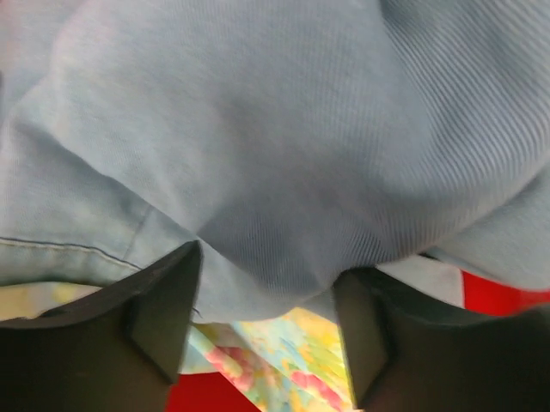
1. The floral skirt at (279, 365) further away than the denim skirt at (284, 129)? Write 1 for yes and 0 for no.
1
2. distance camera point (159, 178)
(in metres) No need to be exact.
0.14 metres.
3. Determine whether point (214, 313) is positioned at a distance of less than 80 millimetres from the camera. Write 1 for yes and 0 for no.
0
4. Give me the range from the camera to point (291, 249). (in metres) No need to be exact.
0.13 metres.
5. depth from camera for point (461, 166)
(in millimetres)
71 millimetres.
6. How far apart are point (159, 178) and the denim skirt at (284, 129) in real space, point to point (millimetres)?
70 millimetres.
